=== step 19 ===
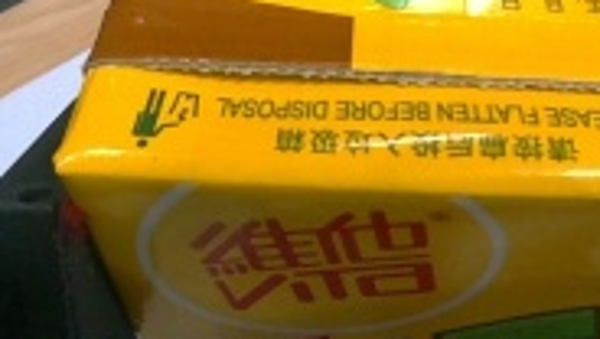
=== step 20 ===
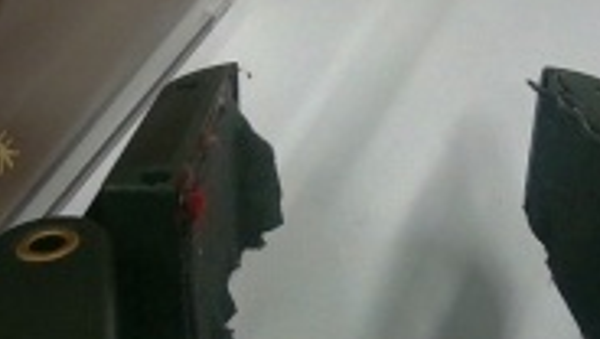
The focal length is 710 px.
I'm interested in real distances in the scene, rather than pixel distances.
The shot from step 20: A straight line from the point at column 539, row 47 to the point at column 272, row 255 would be 7.0 centimetres long.
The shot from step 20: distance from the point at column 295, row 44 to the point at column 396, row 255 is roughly 4.9 centimetres
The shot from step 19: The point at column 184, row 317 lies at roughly 8.5 centimetres from the camera.
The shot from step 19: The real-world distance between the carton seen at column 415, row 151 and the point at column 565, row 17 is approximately 2.5 centimetres.
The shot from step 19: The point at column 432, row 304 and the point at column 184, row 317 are 2.9 centimetres apart.
